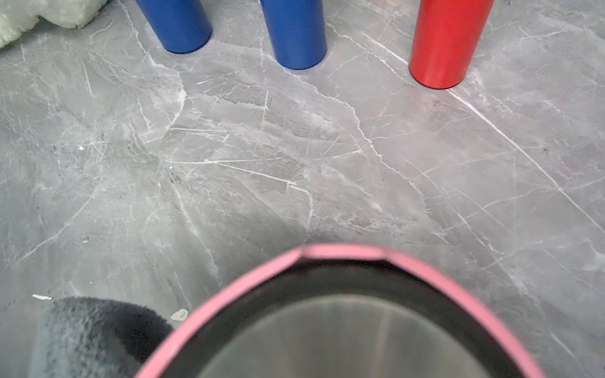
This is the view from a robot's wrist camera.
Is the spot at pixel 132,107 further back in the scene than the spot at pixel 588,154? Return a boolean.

True

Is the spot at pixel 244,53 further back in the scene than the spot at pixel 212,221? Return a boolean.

True

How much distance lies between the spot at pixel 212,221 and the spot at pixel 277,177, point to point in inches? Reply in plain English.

Approximately 2.8 inches.

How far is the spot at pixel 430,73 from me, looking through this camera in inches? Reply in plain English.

12.6 inches or so.

